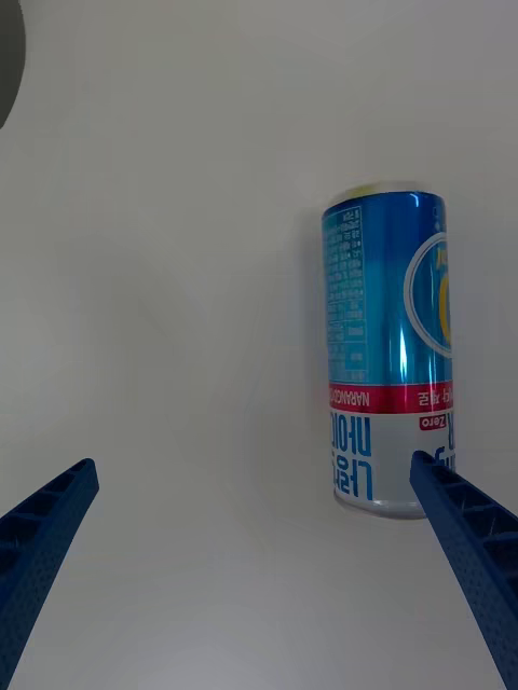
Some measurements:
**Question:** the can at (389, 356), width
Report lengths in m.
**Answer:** 0.050

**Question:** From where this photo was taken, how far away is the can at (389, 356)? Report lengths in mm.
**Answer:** 165

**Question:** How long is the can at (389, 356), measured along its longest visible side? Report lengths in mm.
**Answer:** 128

